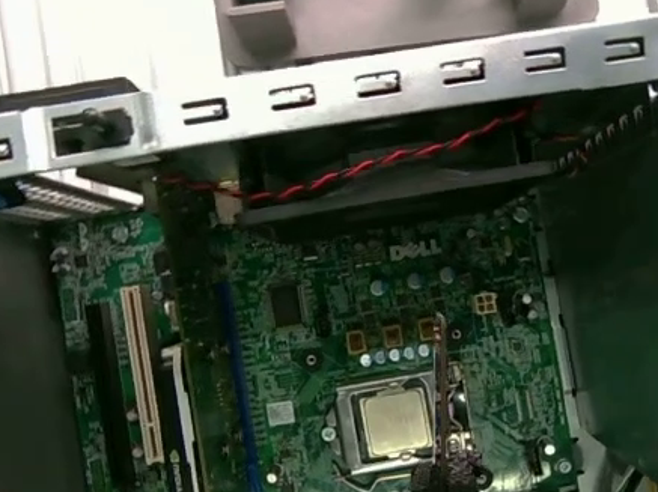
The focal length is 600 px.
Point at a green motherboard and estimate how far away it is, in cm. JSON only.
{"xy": [295, 346], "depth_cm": 30.4}
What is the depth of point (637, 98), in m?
0.193
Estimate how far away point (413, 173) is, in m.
0.166
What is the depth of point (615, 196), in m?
0.226
